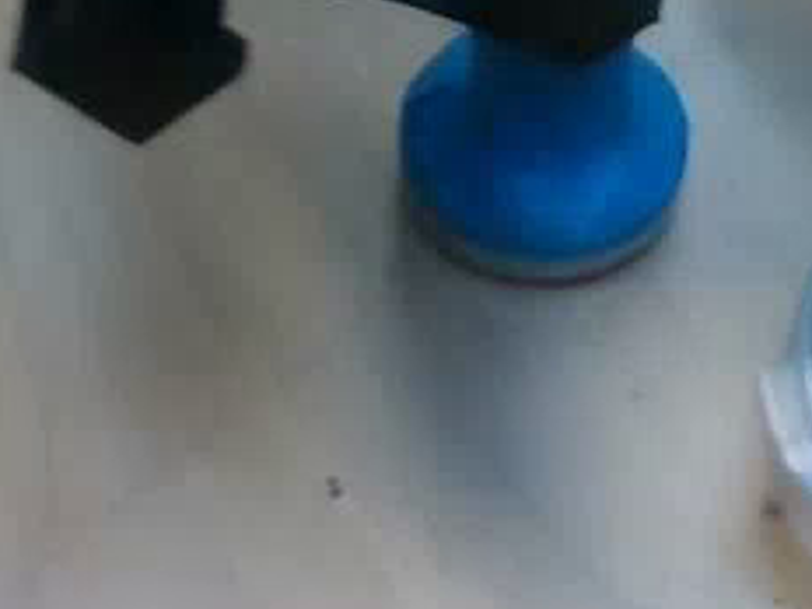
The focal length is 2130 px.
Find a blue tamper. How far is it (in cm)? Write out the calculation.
Location: (540, 166)
Endpoints: (401, 148), (680, 173)
Apparent size = √((680 − 401)² + (173 − 148)²) = 280 px
Physical size ≈ 4.8 cm
Depth = focal length × physical size ÷ apparent size = 2130 × 4.8 ÷ 280 = 36.5 cm
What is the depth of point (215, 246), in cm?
37.4
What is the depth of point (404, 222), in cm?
37.8
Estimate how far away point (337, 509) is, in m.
0.348
